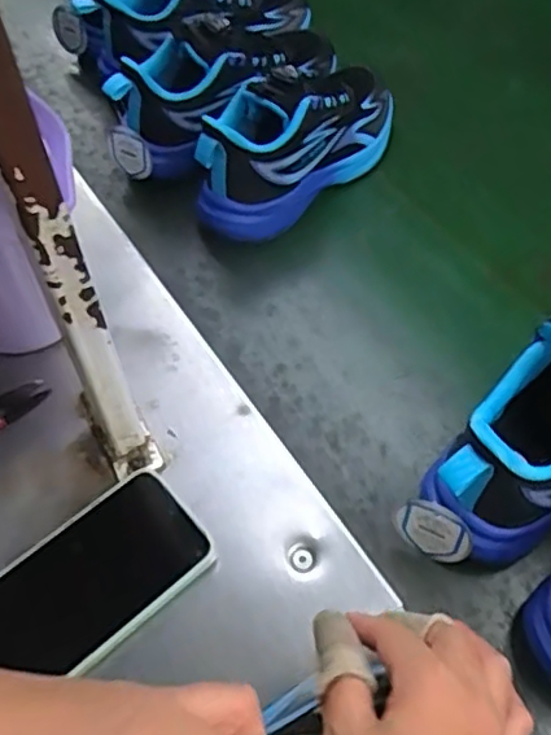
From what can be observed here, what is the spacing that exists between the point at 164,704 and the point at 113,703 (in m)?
0.017

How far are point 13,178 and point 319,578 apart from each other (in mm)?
280

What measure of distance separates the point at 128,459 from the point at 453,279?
30.6 centimetres

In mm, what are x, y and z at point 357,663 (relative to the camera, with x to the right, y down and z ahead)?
(36, 127, 320)

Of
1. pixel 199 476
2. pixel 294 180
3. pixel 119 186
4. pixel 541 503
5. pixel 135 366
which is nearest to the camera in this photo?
pixel 541 503

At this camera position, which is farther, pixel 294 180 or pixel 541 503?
pixel 294 180

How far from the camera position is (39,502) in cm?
47.0

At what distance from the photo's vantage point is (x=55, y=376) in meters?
0.542

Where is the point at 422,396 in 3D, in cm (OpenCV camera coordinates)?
(10.9, 2.1, 53.3)

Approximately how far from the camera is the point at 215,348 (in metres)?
0.540

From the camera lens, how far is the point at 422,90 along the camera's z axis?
2.377ft

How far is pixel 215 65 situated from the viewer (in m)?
0.591

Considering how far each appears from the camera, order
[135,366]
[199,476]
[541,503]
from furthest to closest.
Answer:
[135,366]
[199,476]
[541,503]

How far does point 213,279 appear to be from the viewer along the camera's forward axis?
609 millimetres

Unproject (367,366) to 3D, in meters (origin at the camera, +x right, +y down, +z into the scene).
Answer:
(0.070, -0.001, 0.545)

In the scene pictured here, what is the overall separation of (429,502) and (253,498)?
10.9 cm

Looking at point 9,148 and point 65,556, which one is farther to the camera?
point 65,556

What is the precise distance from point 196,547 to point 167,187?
1.235 feet

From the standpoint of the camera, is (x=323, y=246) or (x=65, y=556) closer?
(x=65, y=556)

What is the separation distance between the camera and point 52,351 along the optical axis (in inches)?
20.93

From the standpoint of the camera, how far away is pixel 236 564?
1.442 feet

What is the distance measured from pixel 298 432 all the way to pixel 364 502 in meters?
0.068

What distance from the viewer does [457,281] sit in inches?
23.68
